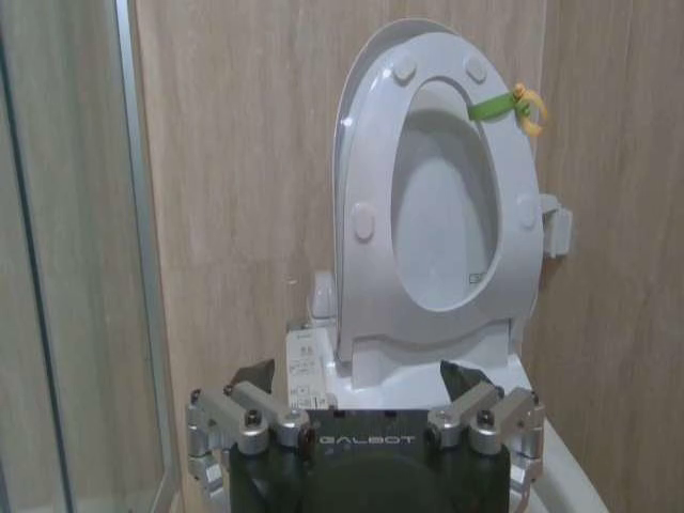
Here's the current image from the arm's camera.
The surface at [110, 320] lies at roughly 77 centimeters from the camera.
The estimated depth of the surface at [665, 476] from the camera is 73 centimeters.
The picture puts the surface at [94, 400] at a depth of 68 centimeters.
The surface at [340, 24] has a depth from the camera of 90 centimeters.
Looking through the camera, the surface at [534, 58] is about 99 centimeters away.
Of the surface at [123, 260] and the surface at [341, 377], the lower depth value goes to the surface at [341, 377].
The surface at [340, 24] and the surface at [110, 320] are 77 centimeters apart.
